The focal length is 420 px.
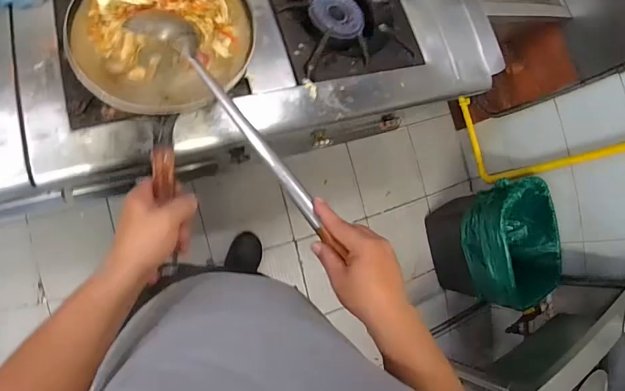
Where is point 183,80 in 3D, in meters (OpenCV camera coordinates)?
(-0.202, -0.184, 0.620)

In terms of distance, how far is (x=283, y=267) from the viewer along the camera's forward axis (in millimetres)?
1384

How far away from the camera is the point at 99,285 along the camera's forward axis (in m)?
0.36

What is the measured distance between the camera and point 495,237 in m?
1.33

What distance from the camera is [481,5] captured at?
2.864ft

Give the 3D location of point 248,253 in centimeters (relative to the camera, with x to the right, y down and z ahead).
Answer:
(-21.9, 20.4, 143.4)

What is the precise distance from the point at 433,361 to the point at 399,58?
1.893 feet

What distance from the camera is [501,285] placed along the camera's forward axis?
1356 mm

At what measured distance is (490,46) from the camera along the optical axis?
2.910 ft

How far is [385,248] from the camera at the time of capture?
0.47 metres

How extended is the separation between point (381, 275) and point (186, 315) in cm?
21.2

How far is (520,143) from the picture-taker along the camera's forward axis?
1.50 meters

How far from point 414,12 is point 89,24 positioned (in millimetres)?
670

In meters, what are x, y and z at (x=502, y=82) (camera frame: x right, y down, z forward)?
(0.760, -0.400, 1.445)

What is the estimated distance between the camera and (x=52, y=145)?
0.56m

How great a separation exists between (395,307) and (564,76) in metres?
1.32
